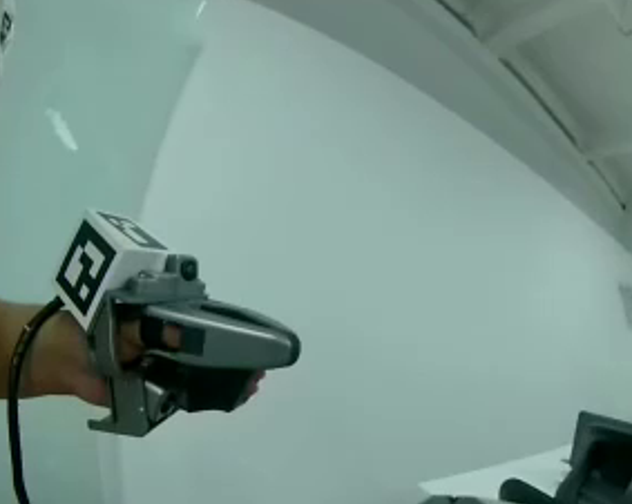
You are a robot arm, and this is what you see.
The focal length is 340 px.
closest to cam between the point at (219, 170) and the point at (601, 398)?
The point at (219, 170).
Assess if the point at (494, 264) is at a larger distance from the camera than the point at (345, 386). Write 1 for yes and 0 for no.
1
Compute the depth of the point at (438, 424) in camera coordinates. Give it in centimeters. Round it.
179 centimetres.
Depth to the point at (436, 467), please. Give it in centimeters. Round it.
174 centimetres.
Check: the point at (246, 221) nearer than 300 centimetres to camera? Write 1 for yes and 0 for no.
1
